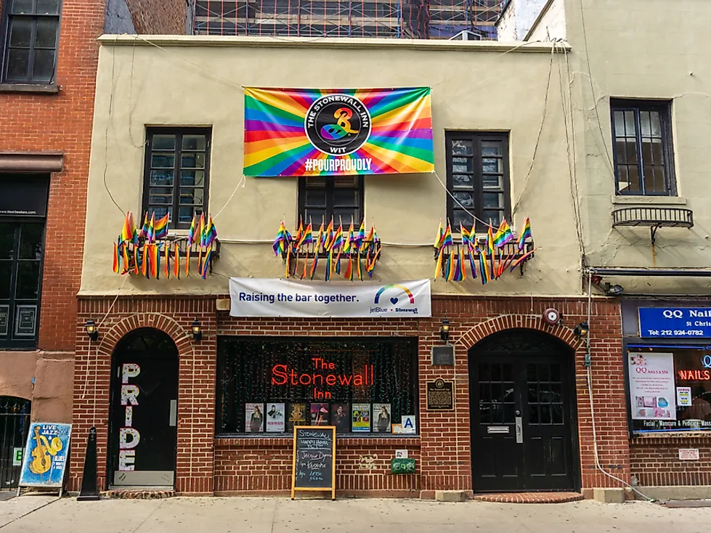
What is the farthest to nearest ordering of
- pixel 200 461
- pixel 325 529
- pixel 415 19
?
pixel 415 19 → pixel 200 461 → pixel 325 529

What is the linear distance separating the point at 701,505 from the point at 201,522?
23.8 ft

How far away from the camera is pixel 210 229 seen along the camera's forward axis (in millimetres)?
9770

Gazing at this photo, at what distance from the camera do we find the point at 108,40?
10.6 meters

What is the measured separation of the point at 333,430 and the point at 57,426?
423 cm

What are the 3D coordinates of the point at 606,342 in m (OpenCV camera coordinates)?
(3.99, 1.21, 10.23)

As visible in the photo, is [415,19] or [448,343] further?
[415,19]

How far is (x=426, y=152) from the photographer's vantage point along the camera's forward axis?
34.0ft

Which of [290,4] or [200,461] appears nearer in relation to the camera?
[200,461]

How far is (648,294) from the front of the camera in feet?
34.0

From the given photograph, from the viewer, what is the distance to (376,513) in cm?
889

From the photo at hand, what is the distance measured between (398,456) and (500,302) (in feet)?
9.49

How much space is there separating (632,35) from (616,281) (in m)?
4.28

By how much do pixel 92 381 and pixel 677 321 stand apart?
9.24m

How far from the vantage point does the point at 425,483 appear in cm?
978

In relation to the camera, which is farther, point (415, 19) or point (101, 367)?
point (415, 19)

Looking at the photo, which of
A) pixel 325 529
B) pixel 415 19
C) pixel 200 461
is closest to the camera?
pixel 325 529

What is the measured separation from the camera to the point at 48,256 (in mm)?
10288

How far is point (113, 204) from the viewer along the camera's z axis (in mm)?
10197

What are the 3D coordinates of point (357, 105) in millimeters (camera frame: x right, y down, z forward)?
(36, -2647, 10578)

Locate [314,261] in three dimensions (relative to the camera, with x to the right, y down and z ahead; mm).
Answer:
(-625, -83, 9874)

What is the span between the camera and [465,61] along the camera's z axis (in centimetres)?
1087

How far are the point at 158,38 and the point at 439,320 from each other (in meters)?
6.52
